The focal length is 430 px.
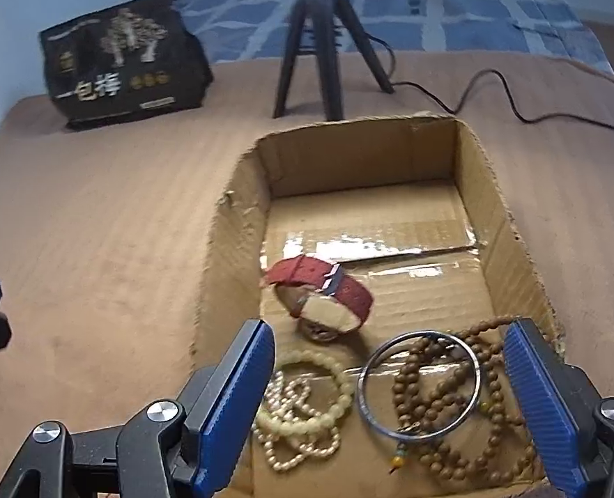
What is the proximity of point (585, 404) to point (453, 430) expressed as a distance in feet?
0.455

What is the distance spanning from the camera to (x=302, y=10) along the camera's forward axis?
347 mm

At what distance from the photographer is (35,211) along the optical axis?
442mm

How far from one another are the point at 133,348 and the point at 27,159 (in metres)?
0.417

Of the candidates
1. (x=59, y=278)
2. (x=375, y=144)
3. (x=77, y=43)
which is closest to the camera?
(x=375, y=144)

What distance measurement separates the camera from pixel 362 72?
485mm

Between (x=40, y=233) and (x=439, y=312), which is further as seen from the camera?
(x=40, y=233)

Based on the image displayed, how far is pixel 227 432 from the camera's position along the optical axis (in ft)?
0.276

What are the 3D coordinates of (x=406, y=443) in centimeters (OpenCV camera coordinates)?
(4.8, 10.2, 20.3)

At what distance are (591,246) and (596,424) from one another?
0.857 feet

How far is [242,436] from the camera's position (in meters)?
0.091

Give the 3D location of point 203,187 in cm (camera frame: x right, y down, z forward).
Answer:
(-10.1, -5.7, 40.1)

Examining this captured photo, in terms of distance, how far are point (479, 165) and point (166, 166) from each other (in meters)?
0.317

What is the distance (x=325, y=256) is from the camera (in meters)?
0.306

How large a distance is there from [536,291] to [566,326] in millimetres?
70

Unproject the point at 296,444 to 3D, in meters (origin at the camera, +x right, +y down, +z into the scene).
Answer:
(-0.009, 0.108, 0.220)

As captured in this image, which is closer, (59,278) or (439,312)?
(439,312)

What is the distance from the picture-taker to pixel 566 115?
36.6cm

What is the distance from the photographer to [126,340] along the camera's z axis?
304 millimetres

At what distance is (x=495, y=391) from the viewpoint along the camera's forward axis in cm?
20.5

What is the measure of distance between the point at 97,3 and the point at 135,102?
552 mm

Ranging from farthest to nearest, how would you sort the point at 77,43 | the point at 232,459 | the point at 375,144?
the point at 77,43, the point at 375,144, the point at 232,459
